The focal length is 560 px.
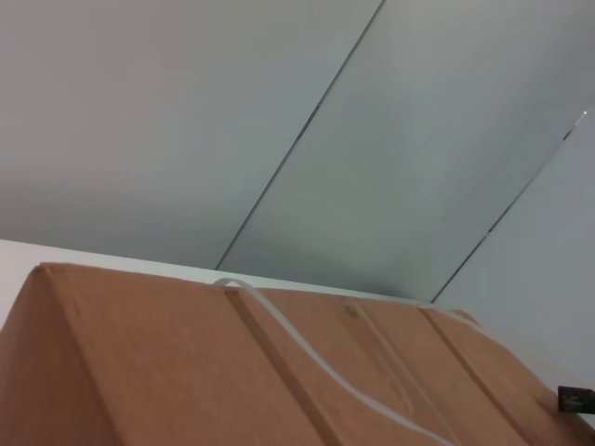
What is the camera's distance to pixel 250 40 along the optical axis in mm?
572

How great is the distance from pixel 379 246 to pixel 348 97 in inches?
10.30

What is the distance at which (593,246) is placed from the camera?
81.1 cm

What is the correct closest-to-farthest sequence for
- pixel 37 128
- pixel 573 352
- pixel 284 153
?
pixel 37 128, pixel 284 153, pixel 573 352

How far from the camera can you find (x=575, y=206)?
2.751 ft

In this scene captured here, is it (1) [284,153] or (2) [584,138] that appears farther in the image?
(2) [584,138]

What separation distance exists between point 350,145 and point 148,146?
25.6cm

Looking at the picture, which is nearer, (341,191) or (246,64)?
(246,64)

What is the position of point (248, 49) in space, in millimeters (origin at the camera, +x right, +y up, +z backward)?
(-43, 179, -577)

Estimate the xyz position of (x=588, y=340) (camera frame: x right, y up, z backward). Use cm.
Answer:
(41.0, -16.0, -79.1)

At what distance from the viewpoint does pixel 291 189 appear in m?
0.72

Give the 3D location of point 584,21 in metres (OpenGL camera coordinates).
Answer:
(0.385, 0.268, -0.750)

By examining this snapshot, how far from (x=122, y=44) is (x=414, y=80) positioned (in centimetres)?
34.9

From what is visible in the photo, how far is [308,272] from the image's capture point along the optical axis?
0.82m

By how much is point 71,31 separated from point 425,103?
1.395 feet

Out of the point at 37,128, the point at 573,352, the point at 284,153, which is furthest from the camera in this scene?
the point at 573,352

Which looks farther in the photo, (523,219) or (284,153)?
(523,219)

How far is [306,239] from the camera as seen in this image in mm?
778

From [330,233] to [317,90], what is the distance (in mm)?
220

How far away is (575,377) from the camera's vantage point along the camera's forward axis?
792 millimetres

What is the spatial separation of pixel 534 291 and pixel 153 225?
570 mm

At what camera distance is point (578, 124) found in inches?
33.62

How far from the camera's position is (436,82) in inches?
27.88
